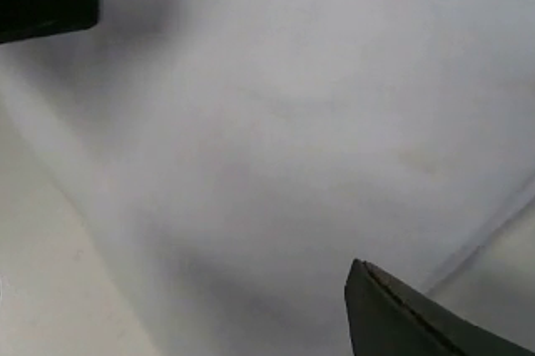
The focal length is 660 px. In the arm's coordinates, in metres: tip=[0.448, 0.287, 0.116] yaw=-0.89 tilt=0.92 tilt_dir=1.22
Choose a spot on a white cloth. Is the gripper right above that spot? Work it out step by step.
White cloth: at (382, 12)
Where the gripper would land: (331, 220)
Offset right in the picture ≈ 0.016 m
Offset up in the picture ≈ 0.069 m
Picture right, in the arm's axes = (cos(yaw), sin(yaw)) = (cos(-0.89), sin(-0.89)) = (0.629, -0.777)
Picture up, in the arm's axes = (-sin(yaw), cos(yaw)) = (0.777, 0.629)
Move = offset right × picture right + offset up × picture up = 0.016 × (0.629, -0.777) + 0.069 × (0.777, 0.629) = (0.064, 0.031) m
New position = tip + move = (0.448, 0.287) + (0.064, 0.031) = (0.512, 0.318) m
Distance to move = √(0.064² + 0.031²) = 0.071 m
Lined up (within 0.02 m)? 0.071 ≥ 0.02, so no
